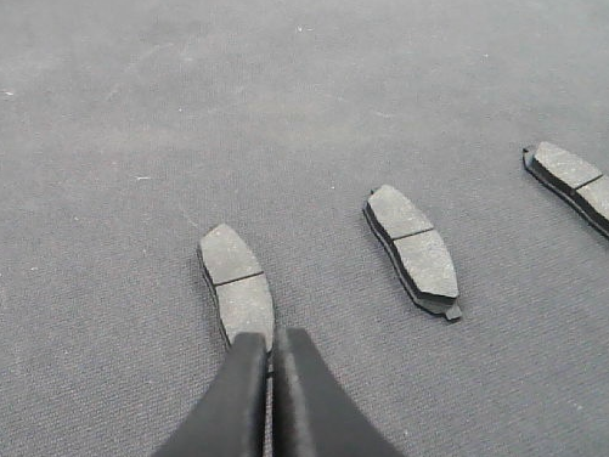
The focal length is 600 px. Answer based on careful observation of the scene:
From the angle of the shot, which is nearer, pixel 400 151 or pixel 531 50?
pixel 400 151

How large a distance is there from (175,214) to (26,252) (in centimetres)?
10.2

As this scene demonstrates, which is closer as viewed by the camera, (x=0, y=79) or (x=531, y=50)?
(x=0, y=79)

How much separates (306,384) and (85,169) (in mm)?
395

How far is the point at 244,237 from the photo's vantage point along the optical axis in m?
0.414

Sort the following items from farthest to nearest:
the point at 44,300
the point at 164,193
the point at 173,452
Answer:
the point at 164,193, the point at 44,300, the point at 173,452

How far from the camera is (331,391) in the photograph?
0.097 m

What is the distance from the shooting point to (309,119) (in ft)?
1.656

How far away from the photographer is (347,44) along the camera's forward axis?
587 millimetres

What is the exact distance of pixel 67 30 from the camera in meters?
0.579

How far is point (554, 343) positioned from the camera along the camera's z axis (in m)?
0.375

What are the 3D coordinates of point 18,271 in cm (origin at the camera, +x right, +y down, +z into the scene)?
(-18.6, 2.8, 38.3)

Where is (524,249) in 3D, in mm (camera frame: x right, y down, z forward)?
(150, 15, 422)

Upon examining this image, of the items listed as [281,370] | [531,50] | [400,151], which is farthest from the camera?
[531,50]

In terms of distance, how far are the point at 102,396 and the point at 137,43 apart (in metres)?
0.364

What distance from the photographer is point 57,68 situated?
1.755 ft

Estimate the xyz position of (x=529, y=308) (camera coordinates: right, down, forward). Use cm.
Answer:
(14.1, 5.0, 39.0)

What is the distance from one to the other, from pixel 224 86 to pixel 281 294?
9.03 inches

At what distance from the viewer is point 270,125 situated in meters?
0.497

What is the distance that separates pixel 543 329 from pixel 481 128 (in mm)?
194

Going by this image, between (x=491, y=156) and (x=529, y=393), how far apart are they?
20.2 cm

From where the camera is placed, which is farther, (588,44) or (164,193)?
(588,44)

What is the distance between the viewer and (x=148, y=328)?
36.2 cm
